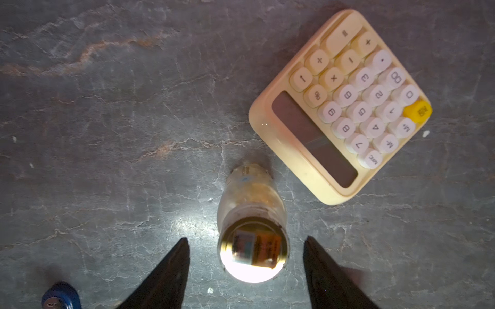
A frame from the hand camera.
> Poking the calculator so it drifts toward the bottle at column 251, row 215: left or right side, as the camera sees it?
right
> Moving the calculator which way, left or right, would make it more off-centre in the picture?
right
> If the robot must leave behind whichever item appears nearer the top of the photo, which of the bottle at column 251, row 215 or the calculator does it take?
the bottle
